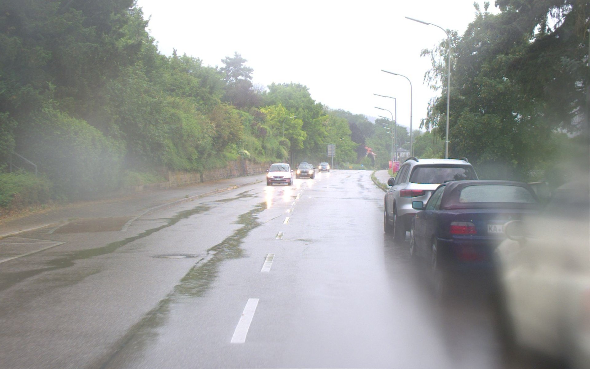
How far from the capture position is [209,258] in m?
17.2

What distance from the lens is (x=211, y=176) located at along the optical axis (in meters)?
72.3

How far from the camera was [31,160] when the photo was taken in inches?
1412

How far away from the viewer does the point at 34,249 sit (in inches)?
762

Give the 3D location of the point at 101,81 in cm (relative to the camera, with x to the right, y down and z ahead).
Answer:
(-709, -364, 3905)

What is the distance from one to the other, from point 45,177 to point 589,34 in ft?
57.6

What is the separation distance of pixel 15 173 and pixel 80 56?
4.61 meters

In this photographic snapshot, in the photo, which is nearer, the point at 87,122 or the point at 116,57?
the point at 87,122

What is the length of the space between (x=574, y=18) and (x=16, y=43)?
17.7m

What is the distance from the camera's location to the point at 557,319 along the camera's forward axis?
7.35m

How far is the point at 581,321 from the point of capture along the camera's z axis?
264 inches

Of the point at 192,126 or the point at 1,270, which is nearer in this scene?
the point at 1,270

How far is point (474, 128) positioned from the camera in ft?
220

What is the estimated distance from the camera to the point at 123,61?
39.3 m

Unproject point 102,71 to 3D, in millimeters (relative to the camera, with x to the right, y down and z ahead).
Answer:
(-7097, -4046, 39133)

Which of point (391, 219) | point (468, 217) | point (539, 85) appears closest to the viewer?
point (468, 217)

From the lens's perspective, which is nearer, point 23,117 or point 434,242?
point 434,242

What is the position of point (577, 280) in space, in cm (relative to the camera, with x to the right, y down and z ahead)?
(186, 65, 690)

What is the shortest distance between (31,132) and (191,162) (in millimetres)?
24986

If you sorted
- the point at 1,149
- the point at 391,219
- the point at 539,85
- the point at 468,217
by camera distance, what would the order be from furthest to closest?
the point at 1,149 > the point at 539,85 > the point at 391,219 > the point at 468,217

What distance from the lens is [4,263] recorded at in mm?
16759

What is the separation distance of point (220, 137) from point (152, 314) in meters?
60.7

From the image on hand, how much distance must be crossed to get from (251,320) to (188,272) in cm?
472
